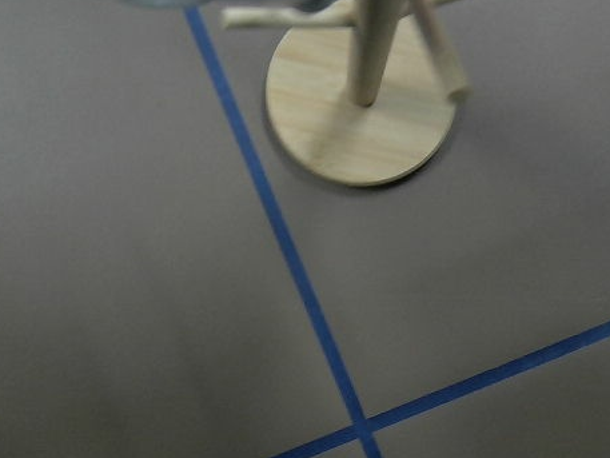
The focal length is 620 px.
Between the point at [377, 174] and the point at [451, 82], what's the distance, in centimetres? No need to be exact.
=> 22 cm
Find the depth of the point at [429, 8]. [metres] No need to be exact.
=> 0.20 m
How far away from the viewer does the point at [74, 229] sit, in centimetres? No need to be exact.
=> 42 cm
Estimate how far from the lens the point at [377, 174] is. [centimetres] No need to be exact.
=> 41 cm
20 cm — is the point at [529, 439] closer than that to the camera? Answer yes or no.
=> No
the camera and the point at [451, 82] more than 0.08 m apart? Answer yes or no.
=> Yes
